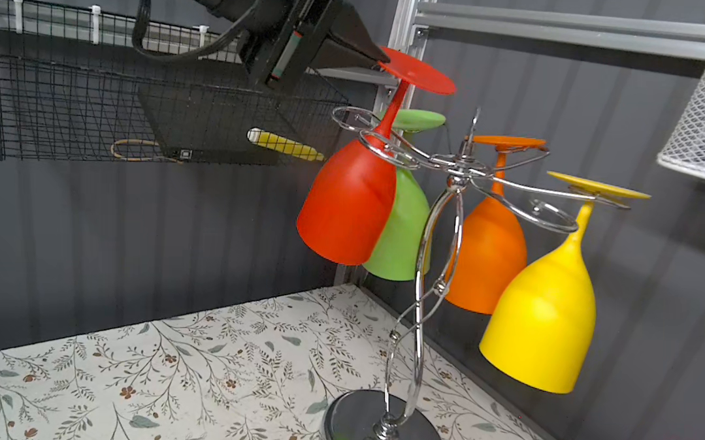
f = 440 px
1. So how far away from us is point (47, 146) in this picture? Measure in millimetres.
The camera is 476 millimetres from point (47, 146).
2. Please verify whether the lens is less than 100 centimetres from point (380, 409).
yes
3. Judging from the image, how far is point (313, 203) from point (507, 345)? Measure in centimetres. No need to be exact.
Roughly 21 centimetres.
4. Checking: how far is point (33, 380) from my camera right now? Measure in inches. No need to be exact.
About 18 inches from the camera.
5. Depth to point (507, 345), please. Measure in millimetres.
Close to 410 millimetres.
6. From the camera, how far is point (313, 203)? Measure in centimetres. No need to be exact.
Close to 41 centimetres.
